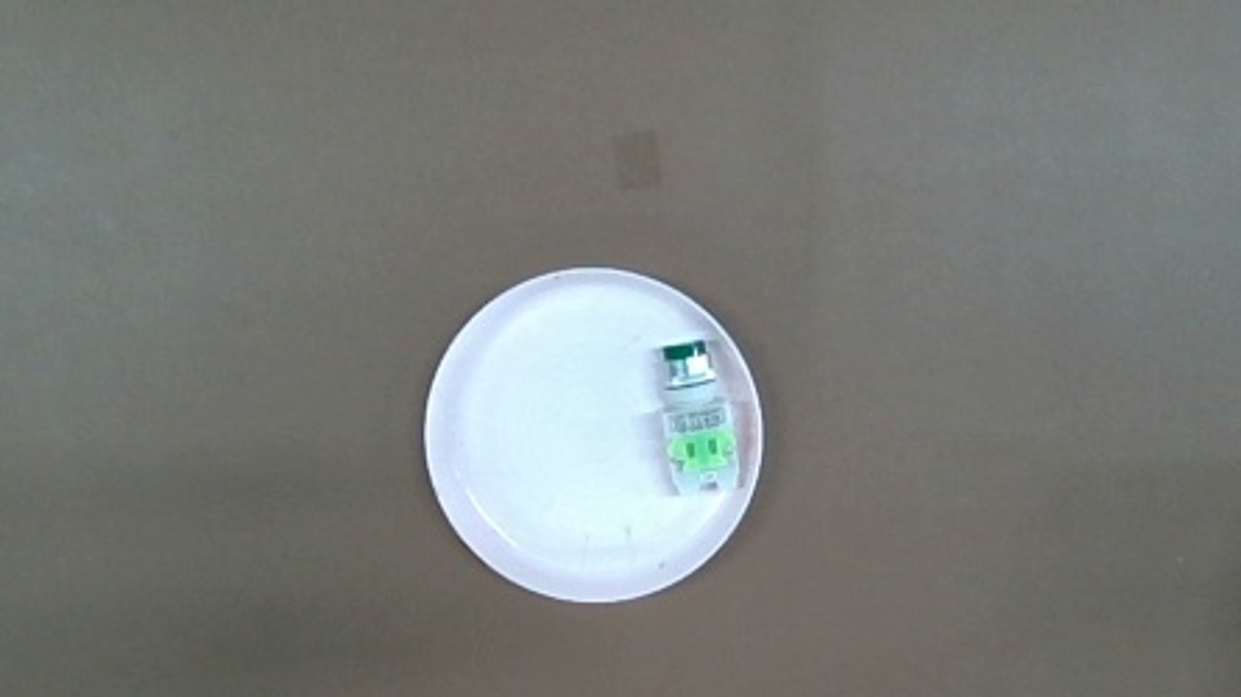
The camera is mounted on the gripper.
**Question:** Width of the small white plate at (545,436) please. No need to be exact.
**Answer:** 18 centimetres

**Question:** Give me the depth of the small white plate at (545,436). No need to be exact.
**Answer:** 61 centimetres

